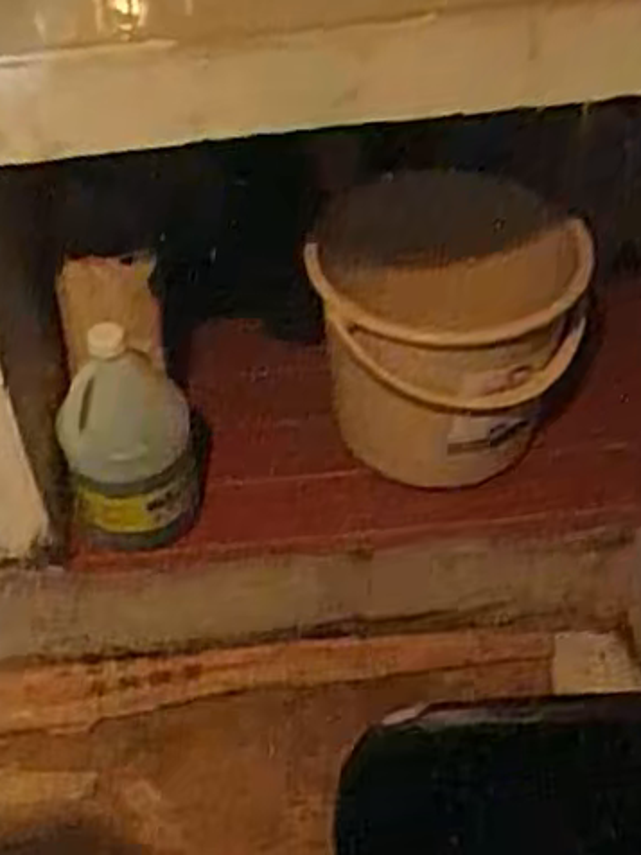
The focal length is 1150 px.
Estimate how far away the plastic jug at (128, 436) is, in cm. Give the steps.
Edge pixels: (96, 323), (155, 548)
True span ≈ 26.1 cm
Apparent span = √((155 − 96)² + (548 − 323)²) = 233 px
Depth = focal length × true span / apparent span = 1150 × 26.1 / 233 = 128.8 cm
